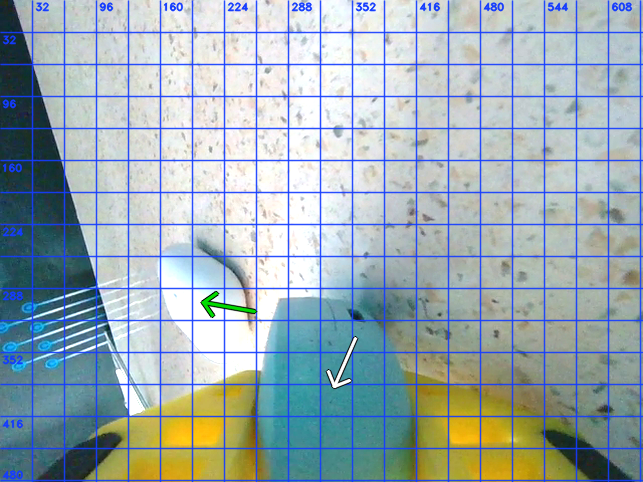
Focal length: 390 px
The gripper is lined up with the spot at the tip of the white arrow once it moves 1mm right and 20mm up.
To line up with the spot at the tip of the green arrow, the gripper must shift left.
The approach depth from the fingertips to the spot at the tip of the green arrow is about 61mm.
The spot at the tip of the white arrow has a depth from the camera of 68mm.
